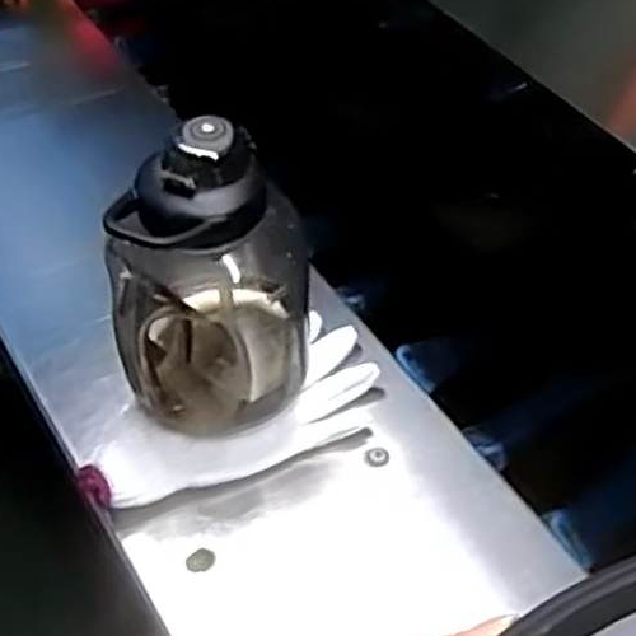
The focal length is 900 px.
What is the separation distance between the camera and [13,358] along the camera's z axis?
2.339 ft

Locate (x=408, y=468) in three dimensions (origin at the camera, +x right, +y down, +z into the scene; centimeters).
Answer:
(6.6, 10.6, 64.8)

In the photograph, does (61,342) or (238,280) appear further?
(61,342)

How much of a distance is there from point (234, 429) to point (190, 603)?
0.115 metres

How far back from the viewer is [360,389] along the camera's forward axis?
0.676 m

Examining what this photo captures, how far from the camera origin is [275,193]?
60.1cm

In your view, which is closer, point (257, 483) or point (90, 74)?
point (257, 483)

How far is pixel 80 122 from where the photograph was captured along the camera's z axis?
927 millimetres

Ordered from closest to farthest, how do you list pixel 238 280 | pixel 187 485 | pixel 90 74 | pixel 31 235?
1. pixel 238 280
2. pixel 187 485
3. pixel 31 235
4. pixel 90 74

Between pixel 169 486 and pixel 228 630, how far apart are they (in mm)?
101

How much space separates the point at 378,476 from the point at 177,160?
10.44 inches

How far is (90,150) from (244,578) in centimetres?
46.8

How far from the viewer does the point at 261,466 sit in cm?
63.9

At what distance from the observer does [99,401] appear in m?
0.690

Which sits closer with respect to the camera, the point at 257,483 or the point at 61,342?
the point at 257,483

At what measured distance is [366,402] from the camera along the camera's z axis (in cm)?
69.5

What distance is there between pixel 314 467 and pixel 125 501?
5.09 inches

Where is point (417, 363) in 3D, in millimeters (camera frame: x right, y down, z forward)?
(85, 37, 764)

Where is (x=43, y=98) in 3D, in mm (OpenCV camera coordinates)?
(-273, -223, 936)

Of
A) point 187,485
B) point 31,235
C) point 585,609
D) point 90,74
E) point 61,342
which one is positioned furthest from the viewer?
point 90,74

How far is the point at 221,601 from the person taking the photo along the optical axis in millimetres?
630

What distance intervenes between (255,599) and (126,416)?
0.513ft

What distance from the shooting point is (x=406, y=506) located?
2.081ft
